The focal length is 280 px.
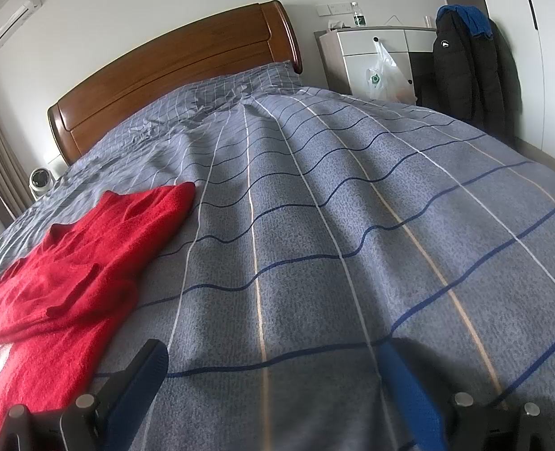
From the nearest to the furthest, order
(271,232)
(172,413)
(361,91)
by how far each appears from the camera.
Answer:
(172,413) < (271,232) < (361,91)

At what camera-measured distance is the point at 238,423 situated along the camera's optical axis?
3.06 inches

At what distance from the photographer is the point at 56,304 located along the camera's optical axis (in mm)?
151

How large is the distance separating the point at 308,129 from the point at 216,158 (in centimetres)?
12.0

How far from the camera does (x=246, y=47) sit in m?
1.453

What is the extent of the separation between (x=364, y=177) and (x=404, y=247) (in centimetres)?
7.5

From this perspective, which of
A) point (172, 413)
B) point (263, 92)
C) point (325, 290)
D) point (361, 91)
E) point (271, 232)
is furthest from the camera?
point (361, 91)

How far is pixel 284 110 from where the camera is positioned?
0.405 meters

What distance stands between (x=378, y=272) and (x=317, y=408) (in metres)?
0.072

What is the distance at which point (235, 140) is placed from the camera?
37.9cm

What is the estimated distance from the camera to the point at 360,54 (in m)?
1.236

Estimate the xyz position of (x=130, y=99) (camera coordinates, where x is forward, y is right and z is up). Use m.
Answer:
(1.490, -0.940, 0.862)

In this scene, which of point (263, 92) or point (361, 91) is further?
point (361, 91)

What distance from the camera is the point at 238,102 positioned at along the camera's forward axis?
3.476 feet

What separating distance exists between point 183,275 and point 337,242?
0.322 ft

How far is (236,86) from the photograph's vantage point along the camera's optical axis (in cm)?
128.5

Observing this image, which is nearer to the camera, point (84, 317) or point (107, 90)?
point (84, 317)

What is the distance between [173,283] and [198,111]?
1.124 meters

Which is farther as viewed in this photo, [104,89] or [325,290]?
[104,89]

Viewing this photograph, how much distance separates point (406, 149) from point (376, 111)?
0.126 meters

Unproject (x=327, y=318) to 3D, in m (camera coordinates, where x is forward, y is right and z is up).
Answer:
(0.112, 0.022, -0.039)

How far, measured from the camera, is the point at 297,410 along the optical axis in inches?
3.11

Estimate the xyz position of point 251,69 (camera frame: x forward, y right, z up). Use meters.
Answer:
(1.394, -0.139, 0.898)
